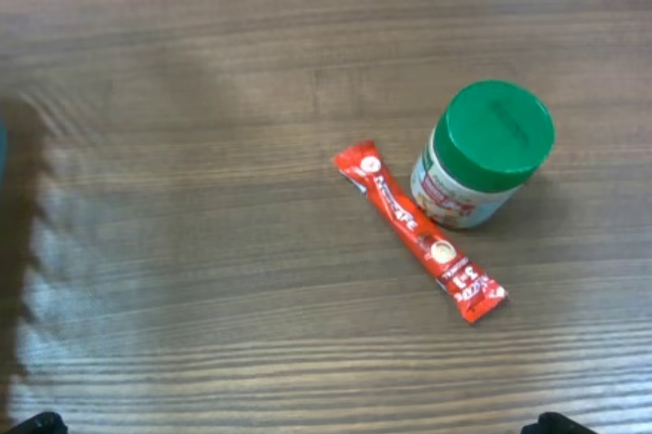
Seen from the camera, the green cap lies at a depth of 0.282 meters.
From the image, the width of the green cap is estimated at 0.063 meters.
